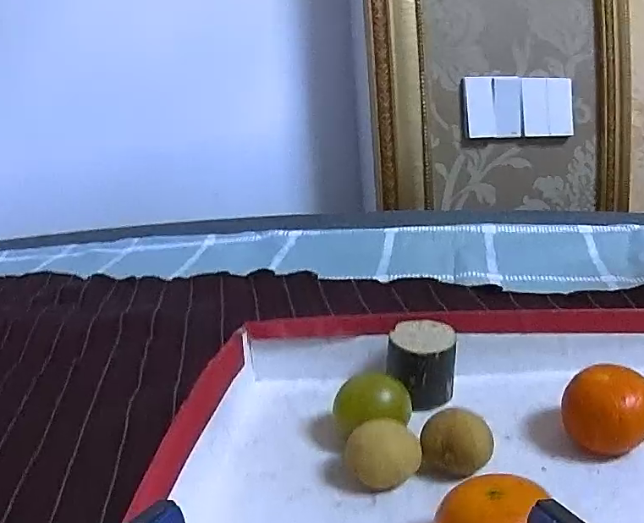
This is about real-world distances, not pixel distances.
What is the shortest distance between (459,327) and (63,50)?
80.3 cm

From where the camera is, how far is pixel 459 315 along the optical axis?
1.061ft

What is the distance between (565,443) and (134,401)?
0.23 meters

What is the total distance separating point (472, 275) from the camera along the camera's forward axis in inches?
18.80

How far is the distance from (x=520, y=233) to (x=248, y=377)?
33.2 centimetres

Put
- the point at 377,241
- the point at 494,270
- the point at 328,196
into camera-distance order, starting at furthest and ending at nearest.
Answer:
the point at 328,196
the point at 377,241
the point at 494,270

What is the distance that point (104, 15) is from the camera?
0.87 meters

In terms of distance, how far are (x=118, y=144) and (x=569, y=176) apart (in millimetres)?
685

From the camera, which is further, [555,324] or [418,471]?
[555,324]

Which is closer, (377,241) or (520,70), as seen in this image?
(377,241)

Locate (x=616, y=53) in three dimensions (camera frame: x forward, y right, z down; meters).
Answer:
(0.867, 0.442, -0.334)

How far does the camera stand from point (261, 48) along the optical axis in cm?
90.8

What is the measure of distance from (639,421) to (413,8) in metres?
0.71

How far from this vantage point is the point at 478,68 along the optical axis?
862 mm

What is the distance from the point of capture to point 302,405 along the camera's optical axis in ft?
1.02

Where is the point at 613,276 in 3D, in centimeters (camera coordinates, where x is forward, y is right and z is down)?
(46.2, 22.7, 0.6)

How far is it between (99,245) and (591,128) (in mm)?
723

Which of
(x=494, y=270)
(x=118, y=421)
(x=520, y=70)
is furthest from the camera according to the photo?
(x=520, y=70)

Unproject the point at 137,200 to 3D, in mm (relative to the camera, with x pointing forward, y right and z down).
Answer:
(949, -283, -98)

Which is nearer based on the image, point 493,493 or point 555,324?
point 493,493

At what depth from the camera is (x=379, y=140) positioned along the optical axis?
2.826ft

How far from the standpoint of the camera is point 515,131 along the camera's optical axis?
2.903 feet

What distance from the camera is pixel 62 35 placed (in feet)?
2.84
